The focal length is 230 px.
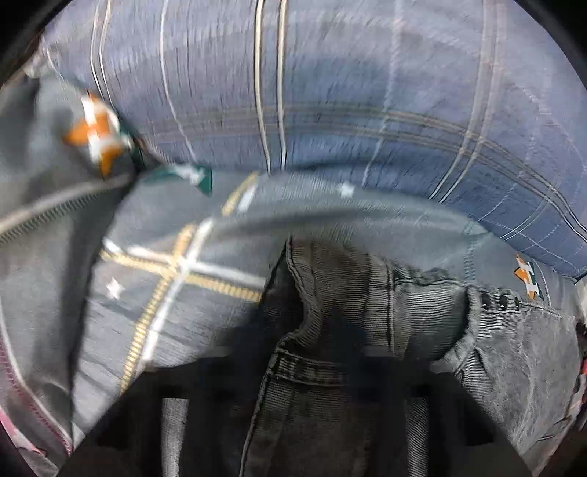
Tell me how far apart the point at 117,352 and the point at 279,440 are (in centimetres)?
11.8

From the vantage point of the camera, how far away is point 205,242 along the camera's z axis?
0.14 m

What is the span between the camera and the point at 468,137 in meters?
0.12

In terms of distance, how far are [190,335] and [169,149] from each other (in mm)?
170

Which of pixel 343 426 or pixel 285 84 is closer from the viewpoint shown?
pixel 343 426

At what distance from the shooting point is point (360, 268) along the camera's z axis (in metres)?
0.14

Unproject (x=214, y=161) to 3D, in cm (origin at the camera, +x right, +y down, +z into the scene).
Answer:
(-7.2, -8.4, 19.0)

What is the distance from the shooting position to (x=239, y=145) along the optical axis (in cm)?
17.2

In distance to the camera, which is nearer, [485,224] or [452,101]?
[452,101]

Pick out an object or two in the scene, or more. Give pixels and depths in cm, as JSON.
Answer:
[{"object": "grey jeans", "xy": [367, 293], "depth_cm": 13.7}]

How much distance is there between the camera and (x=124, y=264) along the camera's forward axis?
0.443ft

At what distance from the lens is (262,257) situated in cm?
14.4

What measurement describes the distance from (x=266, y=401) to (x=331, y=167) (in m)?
0.18

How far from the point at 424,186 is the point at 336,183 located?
0.09m

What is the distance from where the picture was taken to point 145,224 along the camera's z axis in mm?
149

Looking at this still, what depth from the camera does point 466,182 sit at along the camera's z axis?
0.16 meters

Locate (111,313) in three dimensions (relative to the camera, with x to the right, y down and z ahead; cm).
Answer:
(-13.1, 4.4, 12.0)
